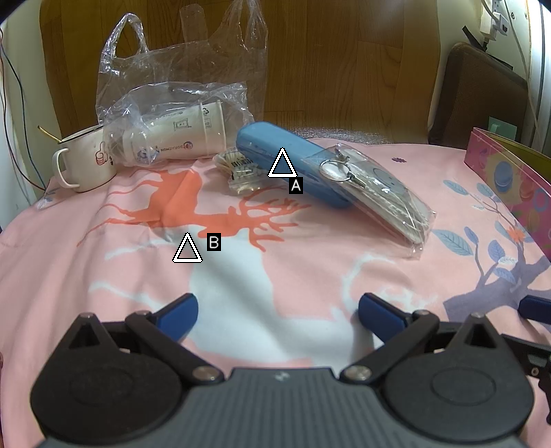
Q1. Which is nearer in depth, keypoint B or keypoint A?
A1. Going with keypoint B.

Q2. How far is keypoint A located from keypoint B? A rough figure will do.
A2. The distance is about 12 cm.

